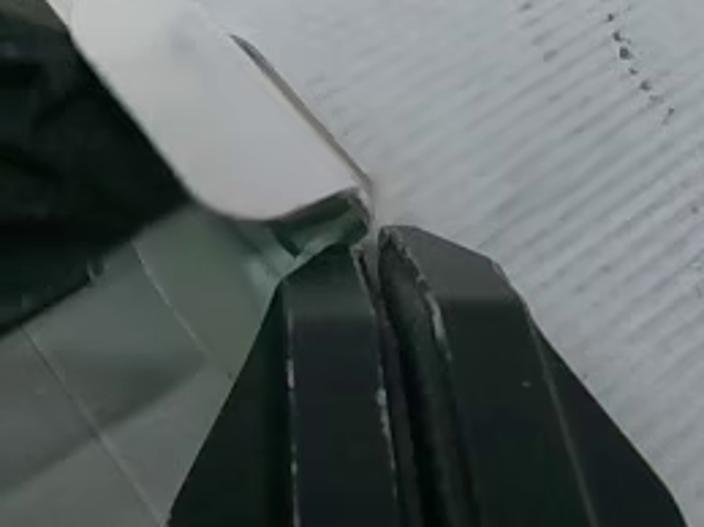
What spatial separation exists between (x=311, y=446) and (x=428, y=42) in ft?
0.208

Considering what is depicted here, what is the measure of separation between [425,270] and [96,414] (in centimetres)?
9.4

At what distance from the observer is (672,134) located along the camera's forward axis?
116 millimetres

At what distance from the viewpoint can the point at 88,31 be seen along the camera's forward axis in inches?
4.03

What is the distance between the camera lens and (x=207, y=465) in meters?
0.069

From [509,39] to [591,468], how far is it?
2.52 inches

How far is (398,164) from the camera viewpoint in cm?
10.9

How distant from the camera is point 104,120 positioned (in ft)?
0.331

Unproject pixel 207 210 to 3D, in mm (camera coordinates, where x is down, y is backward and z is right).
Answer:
(-5, -102, -14)

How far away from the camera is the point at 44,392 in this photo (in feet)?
0.551

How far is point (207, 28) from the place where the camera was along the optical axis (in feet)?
0.352

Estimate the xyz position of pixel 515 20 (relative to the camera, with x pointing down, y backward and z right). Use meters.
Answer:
(-0.028, -0.122, 0.018)

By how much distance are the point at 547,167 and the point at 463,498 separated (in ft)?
0.173

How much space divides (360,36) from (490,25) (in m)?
0.015

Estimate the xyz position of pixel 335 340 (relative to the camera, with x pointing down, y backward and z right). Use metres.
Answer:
(0.005, -0.077, -0.001)

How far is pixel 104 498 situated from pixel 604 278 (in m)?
0.091

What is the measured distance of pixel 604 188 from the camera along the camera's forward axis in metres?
0.110

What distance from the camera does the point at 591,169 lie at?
11.2cm
